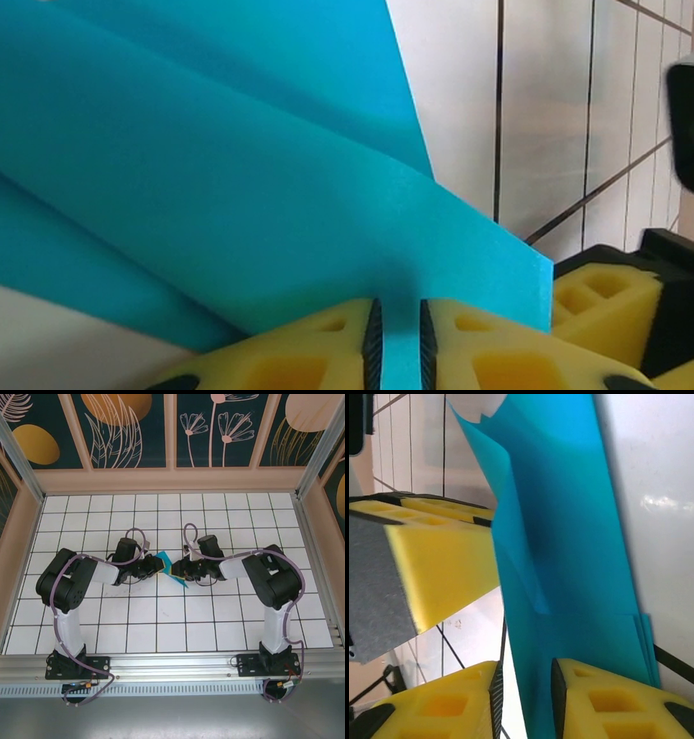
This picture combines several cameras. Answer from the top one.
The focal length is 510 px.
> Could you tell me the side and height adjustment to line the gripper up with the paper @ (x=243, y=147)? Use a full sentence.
The end effector points straight at the paper @ (x=243, y=147) after shifting 0.02 meters to the left and 0.04 meters up.
